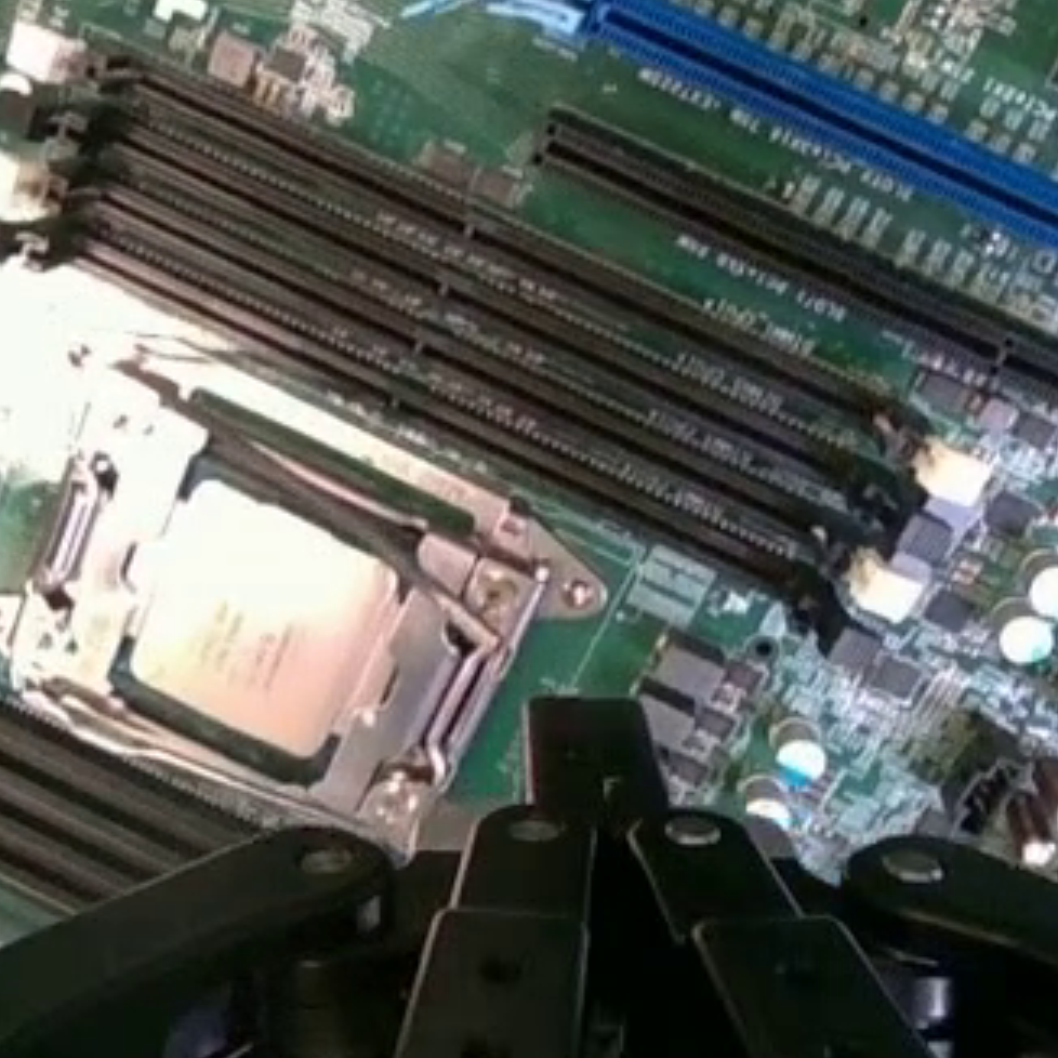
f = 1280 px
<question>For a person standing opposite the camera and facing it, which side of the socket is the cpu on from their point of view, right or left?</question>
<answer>Left.</answer>
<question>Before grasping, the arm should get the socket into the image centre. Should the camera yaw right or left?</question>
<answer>Left.</answer>
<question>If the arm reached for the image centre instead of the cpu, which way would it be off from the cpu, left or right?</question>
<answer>Right.</answer>
